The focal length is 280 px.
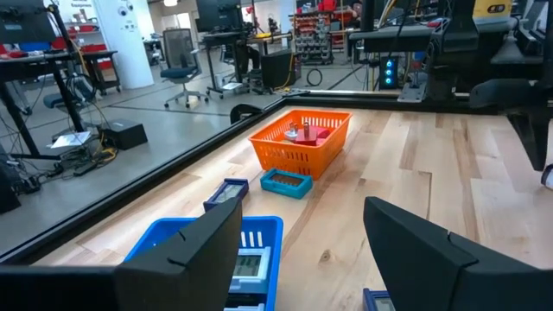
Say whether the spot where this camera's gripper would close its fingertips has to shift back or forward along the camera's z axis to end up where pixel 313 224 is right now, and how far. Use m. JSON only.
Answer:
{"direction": "forward", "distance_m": 0.200}

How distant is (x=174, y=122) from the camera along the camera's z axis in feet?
12.049

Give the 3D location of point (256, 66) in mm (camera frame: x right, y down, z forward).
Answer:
(-394, -1573, 4824)

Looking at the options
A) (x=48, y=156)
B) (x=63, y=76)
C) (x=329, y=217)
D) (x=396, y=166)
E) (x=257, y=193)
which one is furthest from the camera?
(x=63, y=76)

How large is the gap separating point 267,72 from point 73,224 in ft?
14.588

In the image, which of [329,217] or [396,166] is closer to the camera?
[329,217]

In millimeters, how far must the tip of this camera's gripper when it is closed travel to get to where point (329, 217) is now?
219

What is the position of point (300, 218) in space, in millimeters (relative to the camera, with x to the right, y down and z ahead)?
(24, 69, 321)

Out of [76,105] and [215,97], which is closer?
[76,105]

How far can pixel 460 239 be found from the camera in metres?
0.070

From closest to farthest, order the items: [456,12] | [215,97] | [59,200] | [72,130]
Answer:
1. [456,12]
2. [59,200]
3. [72,130]
4. [215,97]

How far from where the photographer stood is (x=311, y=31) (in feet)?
16.580

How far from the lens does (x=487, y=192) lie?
1.088 feet

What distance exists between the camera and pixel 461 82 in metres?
0.614

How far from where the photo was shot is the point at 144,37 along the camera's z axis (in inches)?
202.03

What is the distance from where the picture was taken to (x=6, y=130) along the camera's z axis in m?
2.868

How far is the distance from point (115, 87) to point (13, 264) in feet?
20.552

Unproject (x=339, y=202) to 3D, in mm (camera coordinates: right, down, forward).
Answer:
(73, 54, 341)

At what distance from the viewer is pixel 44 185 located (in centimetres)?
238.9

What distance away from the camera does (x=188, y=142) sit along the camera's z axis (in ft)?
9.835

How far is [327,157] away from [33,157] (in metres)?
3.304

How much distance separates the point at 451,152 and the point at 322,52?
207.93 inches

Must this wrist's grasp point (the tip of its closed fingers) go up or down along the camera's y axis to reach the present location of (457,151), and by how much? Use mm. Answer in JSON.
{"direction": "up", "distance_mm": 29}

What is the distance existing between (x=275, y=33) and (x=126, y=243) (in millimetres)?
4951

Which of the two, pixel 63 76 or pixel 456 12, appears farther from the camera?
pixel 63 76

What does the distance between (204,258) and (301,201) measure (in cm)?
28.9

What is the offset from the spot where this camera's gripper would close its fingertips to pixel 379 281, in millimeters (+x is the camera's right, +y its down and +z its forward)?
(74, 84, 124)
